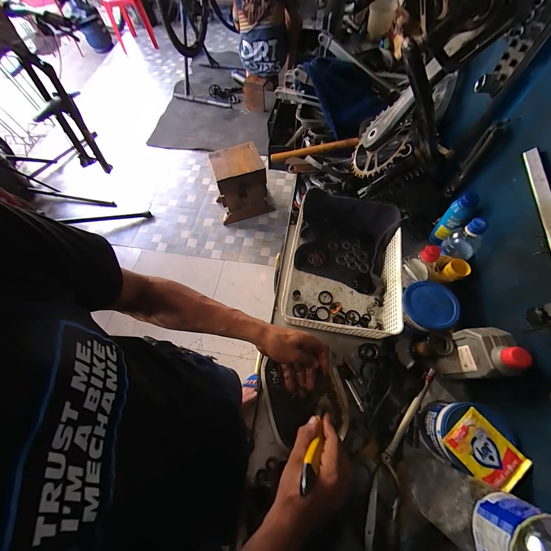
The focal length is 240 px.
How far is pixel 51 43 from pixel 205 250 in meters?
1.593

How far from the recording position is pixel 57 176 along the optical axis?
6.527 ft

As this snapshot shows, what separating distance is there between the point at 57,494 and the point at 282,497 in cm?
24.9

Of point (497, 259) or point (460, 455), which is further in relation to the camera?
point (497, 259)

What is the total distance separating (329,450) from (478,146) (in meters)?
0.669

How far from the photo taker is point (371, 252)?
62.9cm

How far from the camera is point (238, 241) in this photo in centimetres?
168.8

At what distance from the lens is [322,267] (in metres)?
0.616

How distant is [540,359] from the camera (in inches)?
14.23

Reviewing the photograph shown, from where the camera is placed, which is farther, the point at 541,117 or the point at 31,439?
the point at 541,117

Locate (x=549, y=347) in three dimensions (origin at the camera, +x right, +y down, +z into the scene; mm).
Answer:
(400, 106, 354)

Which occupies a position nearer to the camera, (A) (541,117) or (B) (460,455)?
(B) (460,455)

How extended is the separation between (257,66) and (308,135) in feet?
5.871

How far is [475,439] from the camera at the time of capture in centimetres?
38.0

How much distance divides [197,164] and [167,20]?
817mm

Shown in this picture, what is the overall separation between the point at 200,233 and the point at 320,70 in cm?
127.2

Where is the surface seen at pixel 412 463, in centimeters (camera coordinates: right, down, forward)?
(25.6, 35.4, 45.0)

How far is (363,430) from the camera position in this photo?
46.3 centimetres

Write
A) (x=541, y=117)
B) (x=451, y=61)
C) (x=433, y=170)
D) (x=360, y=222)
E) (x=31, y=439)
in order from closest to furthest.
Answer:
(x=31, y=439) < (x=451, y=61) < (x=541, y=117) < (x=360, y=222) < (x=433, y=170)

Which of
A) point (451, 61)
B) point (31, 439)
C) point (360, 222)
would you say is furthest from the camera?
point (360, 222)

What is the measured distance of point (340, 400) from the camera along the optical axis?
487mm

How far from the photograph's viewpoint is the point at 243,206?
1.709m

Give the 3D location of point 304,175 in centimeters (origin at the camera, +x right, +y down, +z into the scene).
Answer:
(8.9, -30.9, 74.7)
